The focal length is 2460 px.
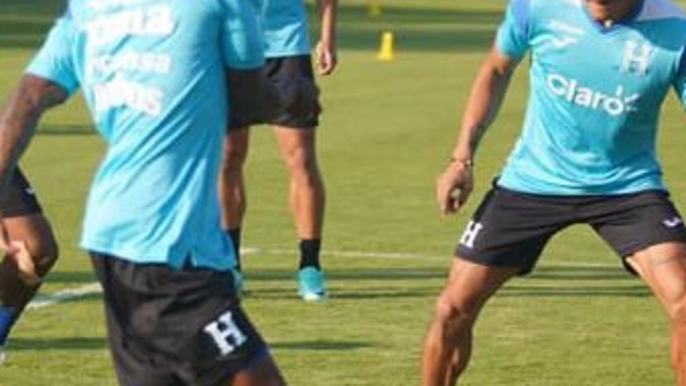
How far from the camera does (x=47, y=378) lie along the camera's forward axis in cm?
1114

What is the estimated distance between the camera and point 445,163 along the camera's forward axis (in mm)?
20175

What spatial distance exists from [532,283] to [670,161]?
7.10 m

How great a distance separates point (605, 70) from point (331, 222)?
7.68m

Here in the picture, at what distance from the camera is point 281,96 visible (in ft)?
22.9

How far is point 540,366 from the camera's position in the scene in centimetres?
1166

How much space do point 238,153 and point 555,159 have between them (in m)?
4.21

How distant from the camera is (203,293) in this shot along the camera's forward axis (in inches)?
268

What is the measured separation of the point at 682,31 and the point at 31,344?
4222 mm

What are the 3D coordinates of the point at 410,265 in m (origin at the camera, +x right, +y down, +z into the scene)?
(0.41, 0.44, 14.94)

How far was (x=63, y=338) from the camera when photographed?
40.1 feet

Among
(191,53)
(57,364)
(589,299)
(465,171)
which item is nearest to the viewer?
(191,53)

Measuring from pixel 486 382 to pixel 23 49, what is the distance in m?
21.0

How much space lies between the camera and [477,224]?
371 inches

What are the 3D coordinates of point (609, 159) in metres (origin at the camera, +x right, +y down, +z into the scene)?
(1.02, -0.13, 9.38)

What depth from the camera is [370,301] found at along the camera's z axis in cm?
1354

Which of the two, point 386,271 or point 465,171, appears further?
point 386,271

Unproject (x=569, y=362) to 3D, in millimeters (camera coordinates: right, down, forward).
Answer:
(1084, 812, 11776)

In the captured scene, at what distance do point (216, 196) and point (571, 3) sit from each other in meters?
2.68

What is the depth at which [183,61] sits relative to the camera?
266 inches

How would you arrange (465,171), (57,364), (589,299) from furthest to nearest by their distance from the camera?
1. (589,299)
2. (57,364)
3. (465,171)

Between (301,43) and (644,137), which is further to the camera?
(301,43)

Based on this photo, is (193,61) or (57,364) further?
(57,364)
